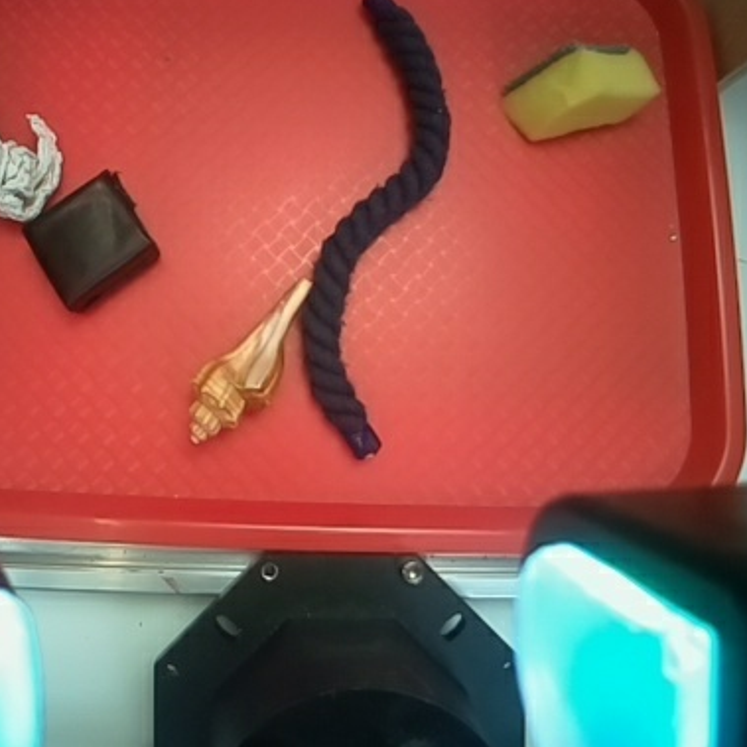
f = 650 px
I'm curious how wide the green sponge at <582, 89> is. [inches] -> That'd be about 1.6 inches.
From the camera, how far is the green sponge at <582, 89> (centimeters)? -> The camera is 28.6 centimeters from the green sponge at <582, 89>.
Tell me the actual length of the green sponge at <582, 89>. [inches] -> I'd guess 2.8 inches.
